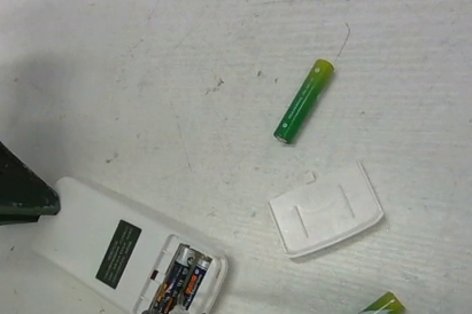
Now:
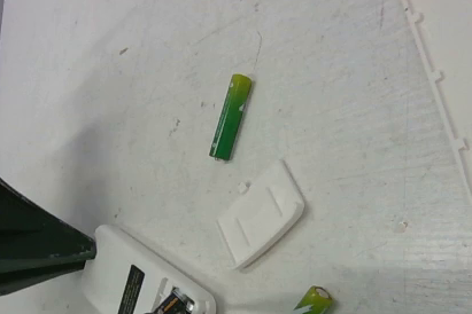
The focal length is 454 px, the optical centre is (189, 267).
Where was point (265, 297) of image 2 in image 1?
[320, 290]
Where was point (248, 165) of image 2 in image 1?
[315, 156]
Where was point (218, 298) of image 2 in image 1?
[257, 280]
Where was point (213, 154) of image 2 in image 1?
[280, 134]
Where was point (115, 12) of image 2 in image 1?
out of view
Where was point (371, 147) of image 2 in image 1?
[464, 179]
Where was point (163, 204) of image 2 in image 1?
[187, 166]
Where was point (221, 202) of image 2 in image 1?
[273, 184]
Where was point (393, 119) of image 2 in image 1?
out of view
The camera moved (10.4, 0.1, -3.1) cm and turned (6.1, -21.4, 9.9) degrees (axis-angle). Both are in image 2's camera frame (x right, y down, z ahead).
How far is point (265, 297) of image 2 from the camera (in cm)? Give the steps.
In image 1: (320, 290)
Lens distortion: small
Corrected for the turn = (320, 290) rotated by (-6.1, 21.4, -9.9) degrees = (547, 304)
Parallax in x = 547 - 265 = 282 px
Pixels from centre = 547 - 189 = 358 px
Depth = (focal length * move right - pixels from centre * move ahead) / parallax = (454 * 10.4 - 358 * (-3.1)) / 282 = (4721.6 - (-1109.8)) / 282 = 5831.4 / 282 = 20.7 cm
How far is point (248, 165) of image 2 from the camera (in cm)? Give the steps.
In image 1: (315, 156)
Lens distortion: small
Corrected for the turn = (315, 156) rotated by (-6.1, 21.4, -9.9) degrees = (500, 151)
Parallax in x = 500 - 248 = 252 px
Pixels from centre = 500 - 189 = 311 px
Depth = (focal length * move right - pixels from centre * move ahead) / parallax = (454 * 10.4 - 311 * (-3.1)) / 252 = (4721.6 - (-964.1)) / 252 = 5685.7 / 252 = 22.6 cm
